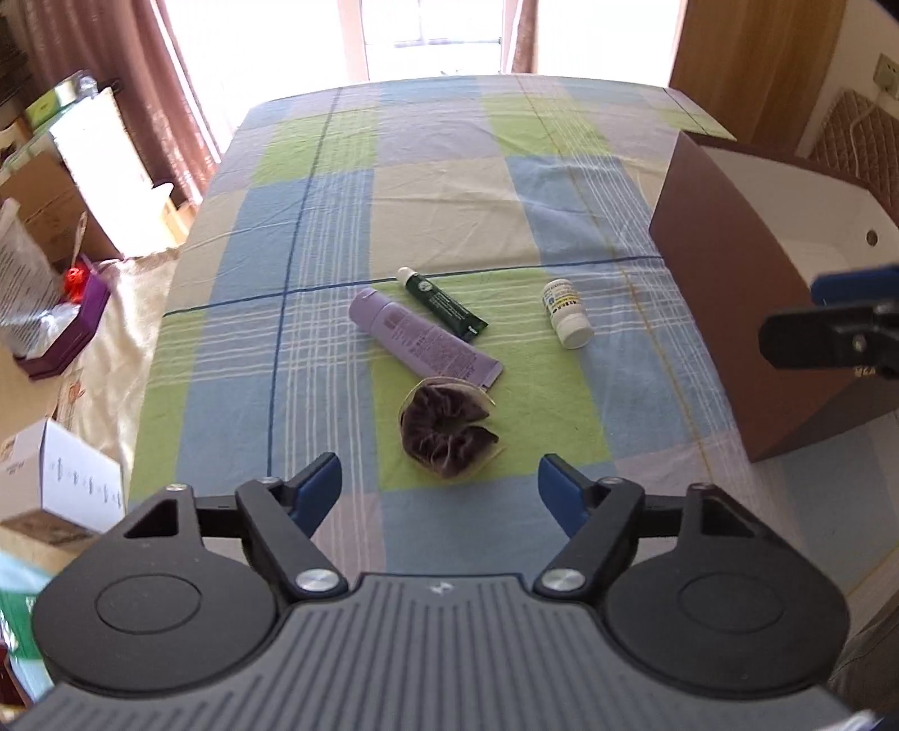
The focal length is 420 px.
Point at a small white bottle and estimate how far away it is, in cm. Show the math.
Pixel: (568, 321)
Edges: (551, 280), (582, 347)
Apparent size = √((582 − 551)² + (347 − 280)²) = 74 px
Real size ≈ 5.4 cm
Depth = focal length × real size / apparent size = 420 × 5.4 / 74 = 30.6 cm
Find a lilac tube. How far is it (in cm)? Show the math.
Pixel: (425, 341)
Edges: (350, 305), (490, 387)
Apparent size = √((490 − 350)² + (387 − 305)²) = 162 px
Real size ≈ 11.2 cm
Depth = focal length × real size / apparent size = 420 × 11.2 / 162 = 29.0 cm
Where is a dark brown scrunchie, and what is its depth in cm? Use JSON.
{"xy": [447, 428], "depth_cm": 23.4}
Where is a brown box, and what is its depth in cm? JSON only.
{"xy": [748, 315], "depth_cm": 23.5}
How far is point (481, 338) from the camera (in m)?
0.304
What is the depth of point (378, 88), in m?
0.562
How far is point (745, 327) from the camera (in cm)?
23.8
